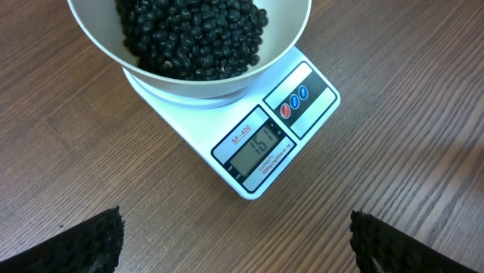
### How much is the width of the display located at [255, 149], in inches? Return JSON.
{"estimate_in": 0.8}

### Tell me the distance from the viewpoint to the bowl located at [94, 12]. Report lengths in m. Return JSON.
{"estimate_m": 0.178}

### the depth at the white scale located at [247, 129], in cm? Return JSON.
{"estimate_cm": 23.6}

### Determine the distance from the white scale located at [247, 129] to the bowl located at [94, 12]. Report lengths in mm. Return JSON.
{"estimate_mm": 152}

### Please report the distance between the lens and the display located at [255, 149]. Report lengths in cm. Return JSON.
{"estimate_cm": 23.5}

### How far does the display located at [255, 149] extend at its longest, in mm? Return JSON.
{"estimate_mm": 50}

